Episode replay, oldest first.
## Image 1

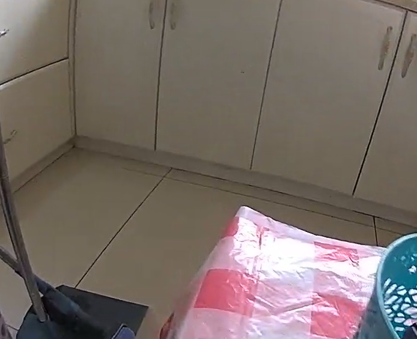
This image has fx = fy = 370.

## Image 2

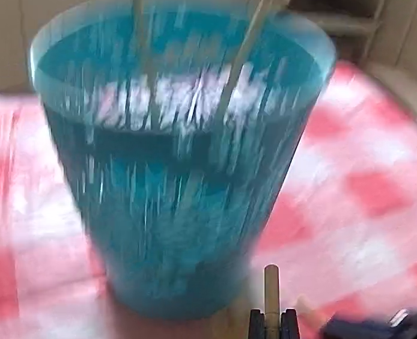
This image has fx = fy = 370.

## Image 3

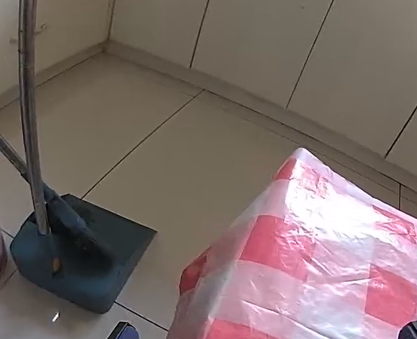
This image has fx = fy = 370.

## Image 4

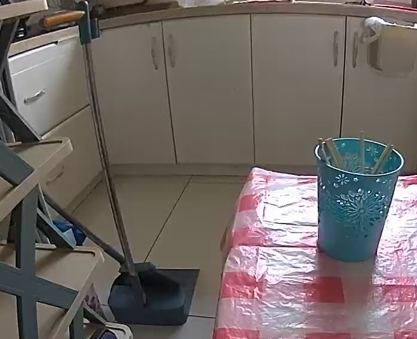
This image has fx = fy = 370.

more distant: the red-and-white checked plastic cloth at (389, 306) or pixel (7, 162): the red-and-white checked plastic cloth at (389, 306)
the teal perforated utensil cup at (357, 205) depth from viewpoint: 0.5 m
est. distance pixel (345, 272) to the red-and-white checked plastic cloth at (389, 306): 0.1 m
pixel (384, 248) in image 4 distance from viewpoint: 0.5 m
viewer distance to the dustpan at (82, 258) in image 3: 0.6 m
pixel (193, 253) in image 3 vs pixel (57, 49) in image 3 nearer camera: pixel (193, 253) in image 3
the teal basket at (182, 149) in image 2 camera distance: 0.1 m
